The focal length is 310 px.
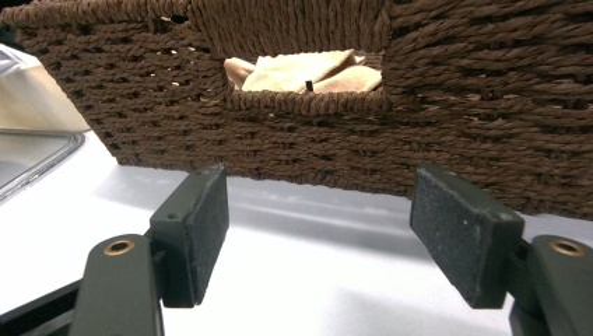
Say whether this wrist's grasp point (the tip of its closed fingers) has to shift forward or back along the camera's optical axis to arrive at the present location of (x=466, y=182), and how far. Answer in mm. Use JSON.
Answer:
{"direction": "back", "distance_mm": 29}

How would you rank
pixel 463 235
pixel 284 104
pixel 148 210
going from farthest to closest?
pixel 148 210
pixel 284 104
pixel 463 235

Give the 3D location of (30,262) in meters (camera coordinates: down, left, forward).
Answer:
(0.057, 0.161, 0.183)

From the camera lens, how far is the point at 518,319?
0.200ft

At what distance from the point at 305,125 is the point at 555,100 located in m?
0.105

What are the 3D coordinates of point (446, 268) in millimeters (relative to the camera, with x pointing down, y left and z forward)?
(27, -40, 80)

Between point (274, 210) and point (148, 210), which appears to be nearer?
point (274, 210)

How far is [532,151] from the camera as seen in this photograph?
127mm

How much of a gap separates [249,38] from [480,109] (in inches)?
3.99

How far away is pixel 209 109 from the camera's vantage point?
18.2 centimetres

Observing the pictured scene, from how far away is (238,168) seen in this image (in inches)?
8.01

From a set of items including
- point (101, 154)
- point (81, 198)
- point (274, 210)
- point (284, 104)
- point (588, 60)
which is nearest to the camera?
point (588, 60)

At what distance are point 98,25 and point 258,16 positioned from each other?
3.87 inches

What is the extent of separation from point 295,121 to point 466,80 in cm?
8.3

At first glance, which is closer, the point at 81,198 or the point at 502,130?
the point at 502,130

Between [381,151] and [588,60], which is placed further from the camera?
[381,151]

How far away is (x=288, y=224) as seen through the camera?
0.552 ft

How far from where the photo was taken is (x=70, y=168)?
0.268 meters

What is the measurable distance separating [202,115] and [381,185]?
0.381 ft

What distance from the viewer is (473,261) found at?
0.228 feet

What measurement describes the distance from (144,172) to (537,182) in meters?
0.249

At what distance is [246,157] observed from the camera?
19.5 cm

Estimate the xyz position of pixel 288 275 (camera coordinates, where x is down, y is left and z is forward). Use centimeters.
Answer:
(5.1, 0.3, 14.4)

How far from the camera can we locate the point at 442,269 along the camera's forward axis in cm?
8.2

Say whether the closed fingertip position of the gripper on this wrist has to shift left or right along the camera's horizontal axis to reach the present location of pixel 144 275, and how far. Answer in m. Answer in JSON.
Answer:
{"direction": "left", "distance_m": 0.037}

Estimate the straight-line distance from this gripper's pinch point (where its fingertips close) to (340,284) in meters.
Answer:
0.051

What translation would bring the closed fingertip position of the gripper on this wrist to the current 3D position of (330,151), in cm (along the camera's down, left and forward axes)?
(-1.5, -1.1, 5.5)
